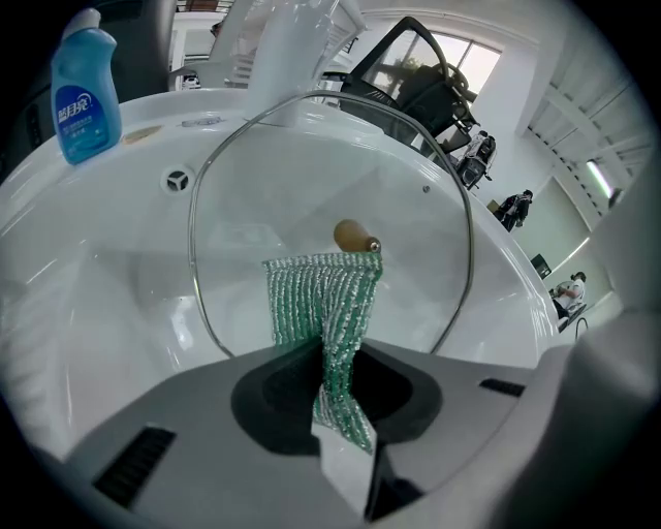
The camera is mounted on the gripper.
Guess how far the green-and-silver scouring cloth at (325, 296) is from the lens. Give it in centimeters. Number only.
8.6
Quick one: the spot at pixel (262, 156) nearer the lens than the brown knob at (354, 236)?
yes
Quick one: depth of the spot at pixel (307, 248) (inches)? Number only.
8.5
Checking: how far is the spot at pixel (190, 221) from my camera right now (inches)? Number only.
4.2
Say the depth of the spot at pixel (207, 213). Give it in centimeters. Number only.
11.3
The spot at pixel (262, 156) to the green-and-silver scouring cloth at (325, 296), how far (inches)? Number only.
5.2
